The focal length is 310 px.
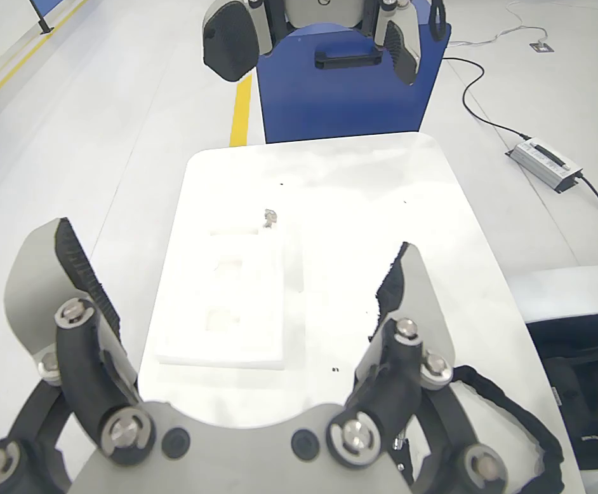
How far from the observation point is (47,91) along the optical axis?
2.10m

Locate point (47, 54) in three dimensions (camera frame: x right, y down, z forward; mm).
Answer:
(-2543, -1970, 2511)

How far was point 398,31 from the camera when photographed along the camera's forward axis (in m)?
0.18

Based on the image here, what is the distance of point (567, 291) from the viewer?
81.0 centimetres

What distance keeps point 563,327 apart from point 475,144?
112.4 centimetres

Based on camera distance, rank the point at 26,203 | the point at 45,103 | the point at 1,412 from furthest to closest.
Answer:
the point at 45,103 → the point at 26,203 → the point at 1,412

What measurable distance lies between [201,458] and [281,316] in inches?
16.72

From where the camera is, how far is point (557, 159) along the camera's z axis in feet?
4.76

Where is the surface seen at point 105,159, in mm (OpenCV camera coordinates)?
(-1147, -523, 1615)

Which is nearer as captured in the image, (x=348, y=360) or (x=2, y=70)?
(x=348, y=360)

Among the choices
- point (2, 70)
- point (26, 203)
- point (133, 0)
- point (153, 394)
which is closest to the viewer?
point (153, 394)

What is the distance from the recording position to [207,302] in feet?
1.62

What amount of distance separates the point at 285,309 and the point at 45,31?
14.928 ft

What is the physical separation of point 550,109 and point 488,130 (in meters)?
0.42

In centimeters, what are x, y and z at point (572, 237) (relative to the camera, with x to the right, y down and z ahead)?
(106.7, -3.8, 131.7)

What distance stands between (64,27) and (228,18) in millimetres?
4483

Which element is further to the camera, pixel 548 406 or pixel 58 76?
pixel 58 76

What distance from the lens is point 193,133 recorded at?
170.2 cm

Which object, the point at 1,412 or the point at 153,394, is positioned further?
the point at 1,412

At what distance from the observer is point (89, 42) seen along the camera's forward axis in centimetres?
257.0

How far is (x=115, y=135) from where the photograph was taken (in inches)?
68.04

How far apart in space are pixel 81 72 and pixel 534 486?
3.36 m

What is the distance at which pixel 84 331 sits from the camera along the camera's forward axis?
7.0 centimetres
